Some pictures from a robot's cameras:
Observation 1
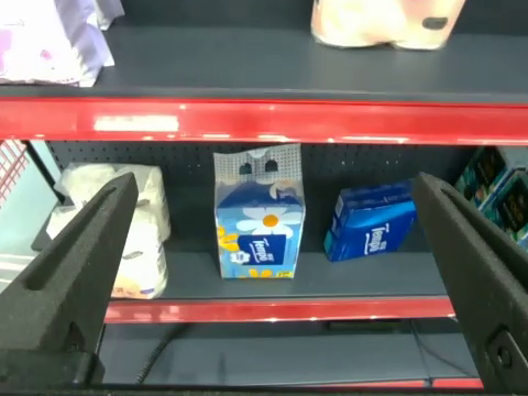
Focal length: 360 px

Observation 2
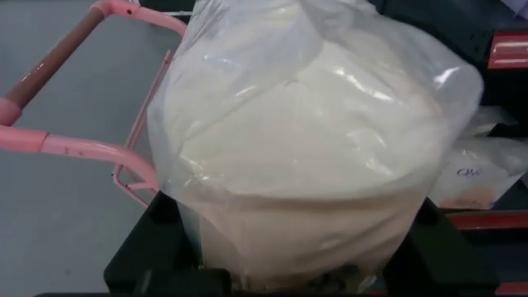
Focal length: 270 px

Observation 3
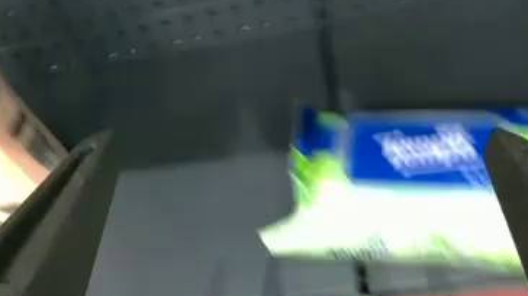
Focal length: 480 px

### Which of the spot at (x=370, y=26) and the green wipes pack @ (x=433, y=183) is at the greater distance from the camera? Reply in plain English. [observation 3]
It would be the spot at (x=370, y=26).

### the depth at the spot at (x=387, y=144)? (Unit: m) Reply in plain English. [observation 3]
0.298 m or so.

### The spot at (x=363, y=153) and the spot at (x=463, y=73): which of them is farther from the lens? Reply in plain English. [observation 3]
I think the spot at (x=463, y=73).

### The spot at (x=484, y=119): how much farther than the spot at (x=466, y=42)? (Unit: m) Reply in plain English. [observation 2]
0.230 m behind.

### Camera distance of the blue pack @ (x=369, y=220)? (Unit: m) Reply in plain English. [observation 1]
0.626 m from the camera.

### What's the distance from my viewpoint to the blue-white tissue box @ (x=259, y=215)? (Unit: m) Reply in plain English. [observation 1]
Close to 0.542 m.

